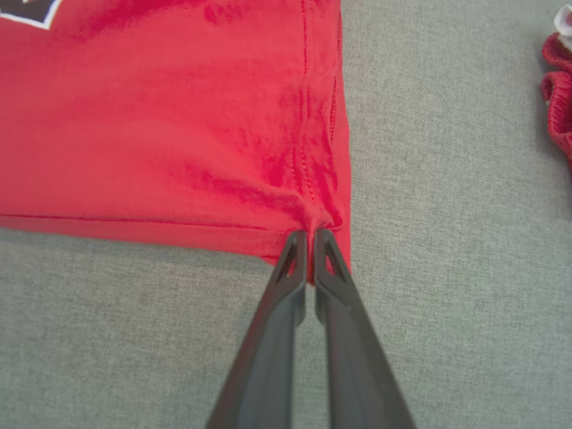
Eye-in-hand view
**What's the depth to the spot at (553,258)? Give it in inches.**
About 6.7 inches.

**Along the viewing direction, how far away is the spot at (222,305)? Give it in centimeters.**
Roughly 14.6 centimeters from the viewpoint.

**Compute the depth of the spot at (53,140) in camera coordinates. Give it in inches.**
It's 5.5 inches away.

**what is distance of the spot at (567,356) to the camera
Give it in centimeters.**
It's roughly 16.2 centimeters from the lens.

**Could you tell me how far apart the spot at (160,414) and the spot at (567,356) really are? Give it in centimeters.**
roughly 23.0 centimeters

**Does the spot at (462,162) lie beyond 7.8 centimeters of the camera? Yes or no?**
yes

